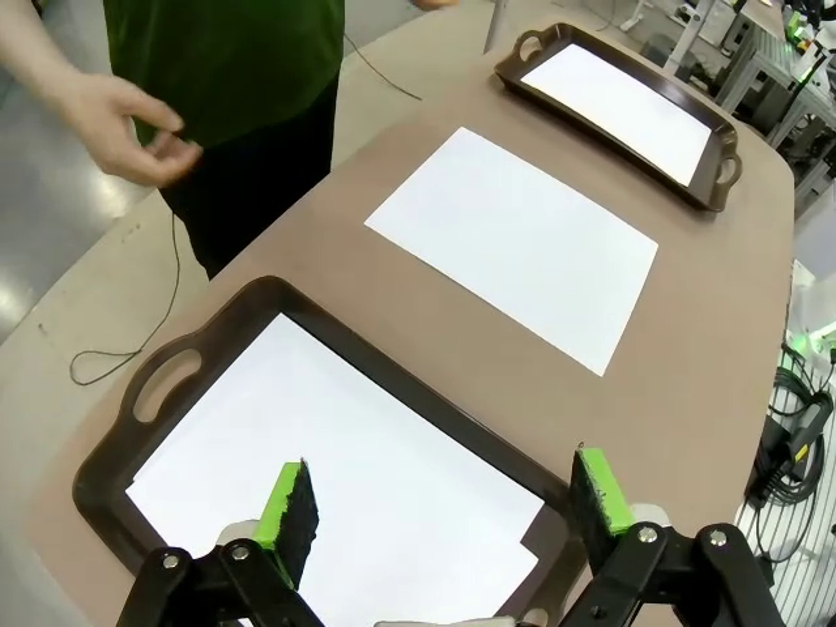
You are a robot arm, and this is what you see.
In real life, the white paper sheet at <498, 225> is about 29.6 cm long.
